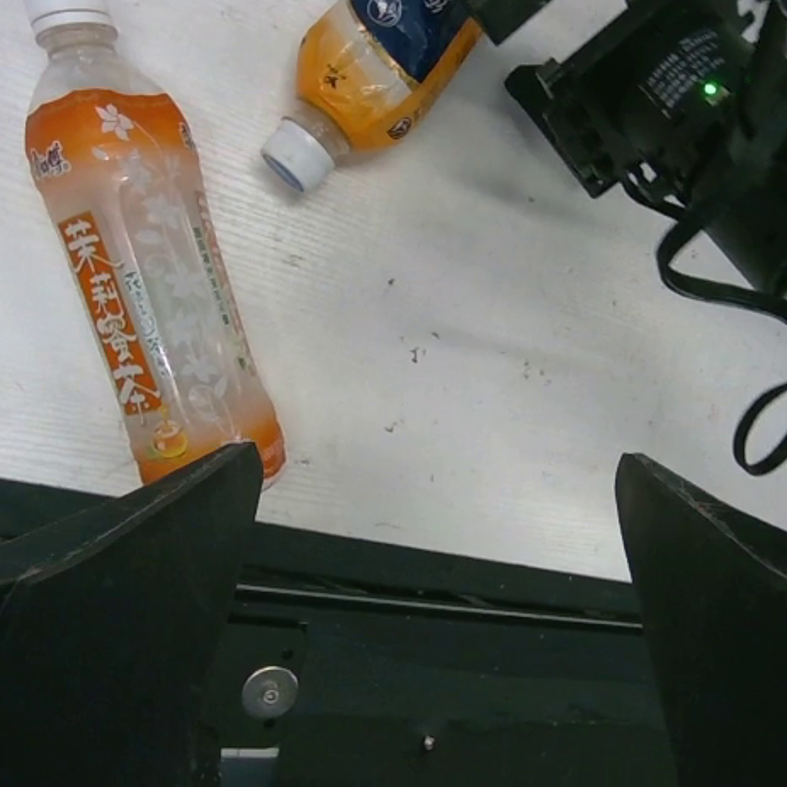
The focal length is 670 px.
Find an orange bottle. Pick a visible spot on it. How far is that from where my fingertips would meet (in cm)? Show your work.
Where the fingertips would meet: pixel (434, 463), depth ~ 14.9 cm
Orange bottle: pixel (147, 260), depth ~ 26.3 cm
Ahead = object depth - fingertip depth = 26.3 - 14.9 = 11.4 cm
Right of the fingertips ~ -11.8 cm
Down from the fingertips ~ -6.7 cm
Distance = sqrt(ahead**2 + right**2 + down**2) = sqrt(11.4**2 + (-11.8)**2 + (-6.7)**2) = 17.7 cm
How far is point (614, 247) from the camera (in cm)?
41.1
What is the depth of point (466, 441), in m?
0.39
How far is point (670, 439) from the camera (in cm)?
44.5
